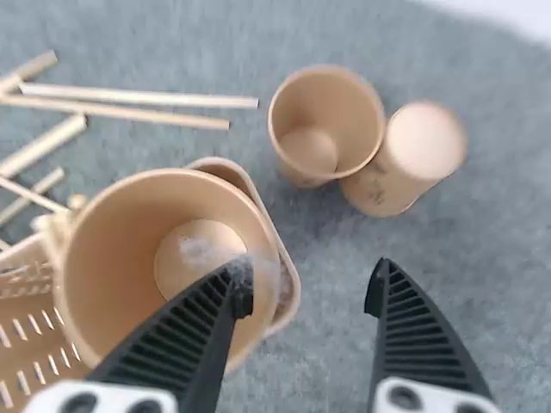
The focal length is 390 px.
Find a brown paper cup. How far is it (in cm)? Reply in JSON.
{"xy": [424, 148], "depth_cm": 26.1}
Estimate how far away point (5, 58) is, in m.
0.33
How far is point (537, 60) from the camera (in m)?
0.36
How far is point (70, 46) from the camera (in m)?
0.34
